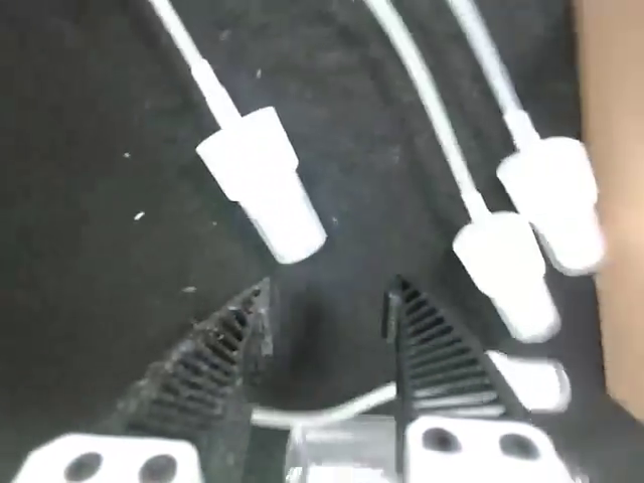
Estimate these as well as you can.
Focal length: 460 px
In camera coordinates, the spot at x=463, y=158 has a depth of 157 millimetres.
The camera sees the spot at x=16, y=463 at a depth of 161 millimetres.
From where the picture was taken, the spot at x=211, y=243 is about 151 millimetres away.
The spot at x=135, y=208 lies at roughly 144 millimetres from the camera.
